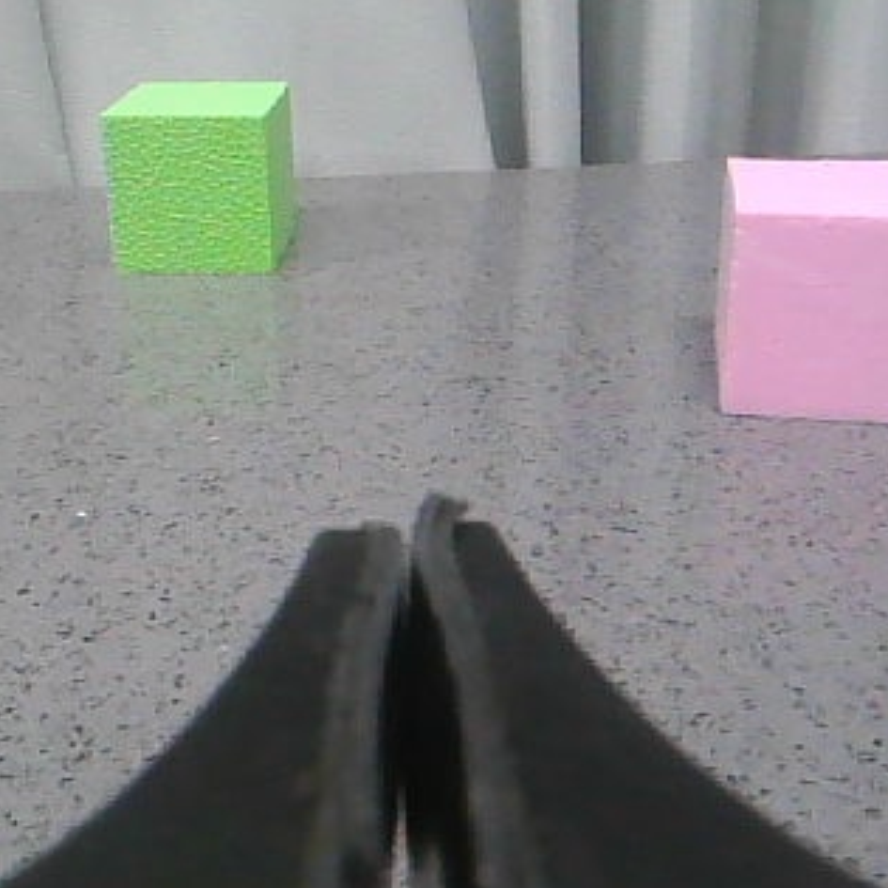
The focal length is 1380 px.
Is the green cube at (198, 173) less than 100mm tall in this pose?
yes
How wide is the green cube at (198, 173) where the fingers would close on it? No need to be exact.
68mm
